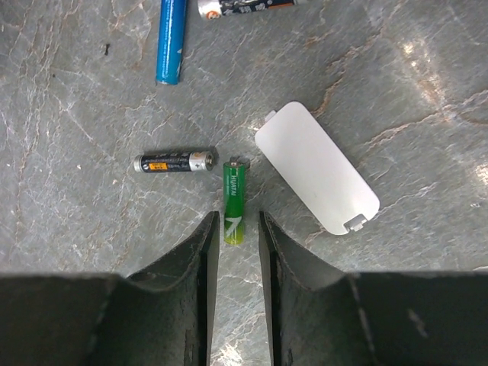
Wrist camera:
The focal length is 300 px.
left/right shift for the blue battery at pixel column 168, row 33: Left: 3 cm
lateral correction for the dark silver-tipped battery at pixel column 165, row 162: Left: 4 cm
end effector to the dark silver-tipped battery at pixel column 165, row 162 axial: 2 cm
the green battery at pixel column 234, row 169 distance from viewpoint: 14 cm
